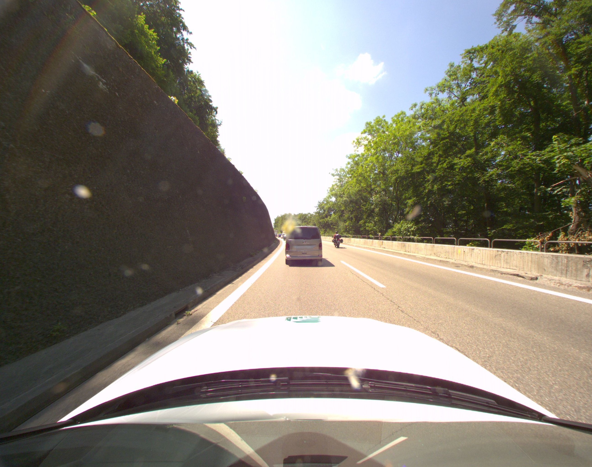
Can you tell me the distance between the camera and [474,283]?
6663mm

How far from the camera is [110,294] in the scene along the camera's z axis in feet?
12.1

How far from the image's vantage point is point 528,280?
6889 millimetres

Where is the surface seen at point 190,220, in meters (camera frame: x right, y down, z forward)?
(-3.62, -0.38, 7.30)

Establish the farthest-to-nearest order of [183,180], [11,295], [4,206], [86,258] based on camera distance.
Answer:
[183,180] > [86,258] > [4,206] > [11,295]

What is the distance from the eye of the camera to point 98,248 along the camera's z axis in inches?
147

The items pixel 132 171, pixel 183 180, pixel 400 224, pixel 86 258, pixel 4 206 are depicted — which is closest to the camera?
pixel 4 206

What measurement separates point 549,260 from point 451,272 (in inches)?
105

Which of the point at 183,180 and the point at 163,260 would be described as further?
the point at 183,180

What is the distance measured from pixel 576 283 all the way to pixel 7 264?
1135cm

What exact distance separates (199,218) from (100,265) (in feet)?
14.8

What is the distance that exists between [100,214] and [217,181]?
7798 millimetres

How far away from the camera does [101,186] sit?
13.8 feet

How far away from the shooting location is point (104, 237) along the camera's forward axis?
3959 millimetres

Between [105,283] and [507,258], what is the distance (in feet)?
40.2

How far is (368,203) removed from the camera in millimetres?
37403

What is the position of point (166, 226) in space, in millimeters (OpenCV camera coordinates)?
(-3523, -161, 5849)

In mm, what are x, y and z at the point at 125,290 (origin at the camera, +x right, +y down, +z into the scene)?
(-3190, 1045, 4038)

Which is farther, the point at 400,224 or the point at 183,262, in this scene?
the point at 400,224

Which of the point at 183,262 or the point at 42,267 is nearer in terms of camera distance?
the point at 42,267

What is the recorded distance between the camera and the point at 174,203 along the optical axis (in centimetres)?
657

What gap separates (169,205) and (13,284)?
4.00 metres

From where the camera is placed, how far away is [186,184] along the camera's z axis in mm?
7741
